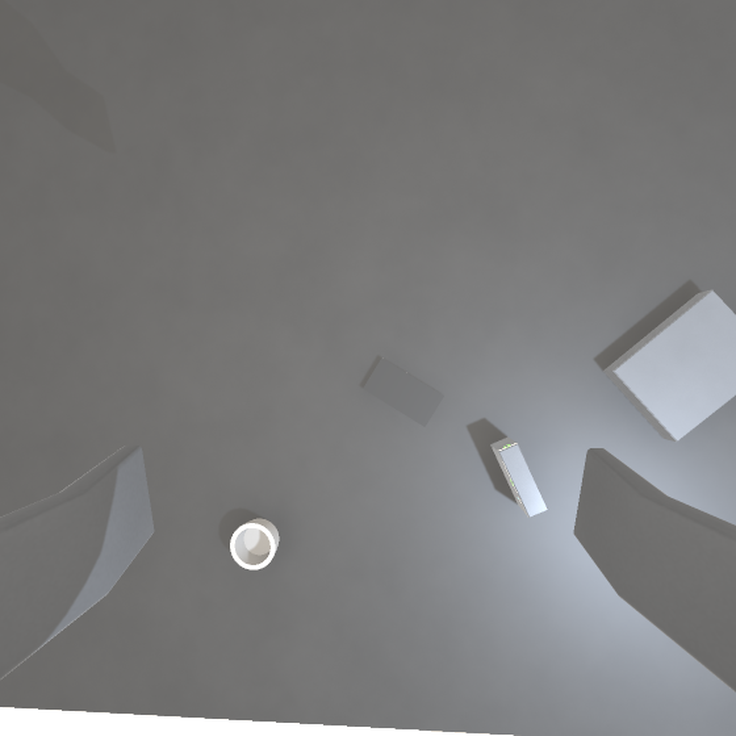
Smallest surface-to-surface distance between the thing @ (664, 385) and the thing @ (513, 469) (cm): 9.1 centimeters
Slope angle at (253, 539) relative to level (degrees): 0°
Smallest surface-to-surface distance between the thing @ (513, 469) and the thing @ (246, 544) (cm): 19.1 centimeters
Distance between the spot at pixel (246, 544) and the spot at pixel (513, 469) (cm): 23.0 centimeters
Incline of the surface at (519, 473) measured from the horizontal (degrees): 1°
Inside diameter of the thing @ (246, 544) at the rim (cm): 3.0 centimeters
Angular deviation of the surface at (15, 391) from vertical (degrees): 90°
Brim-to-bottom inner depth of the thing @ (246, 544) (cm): 1.5 centimeters
